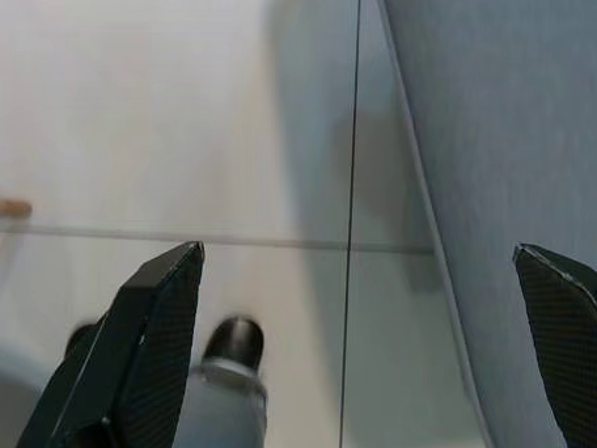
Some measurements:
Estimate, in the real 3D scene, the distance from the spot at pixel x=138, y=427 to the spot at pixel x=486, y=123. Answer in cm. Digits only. 26.9
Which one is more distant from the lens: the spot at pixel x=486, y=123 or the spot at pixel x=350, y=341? spot at pixel x=350, y=341
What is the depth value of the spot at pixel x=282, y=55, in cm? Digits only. 70.5
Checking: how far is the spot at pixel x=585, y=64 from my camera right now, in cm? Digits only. 29.3
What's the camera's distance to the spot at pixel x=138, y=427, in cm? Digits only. 7.8
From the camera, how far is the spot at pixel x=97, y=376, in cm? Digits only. 7.5
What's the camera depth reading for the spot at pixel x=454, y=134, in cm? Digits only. 30.6
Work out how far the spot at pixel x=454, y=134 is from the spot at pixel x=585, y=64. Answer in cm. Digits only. 8.3
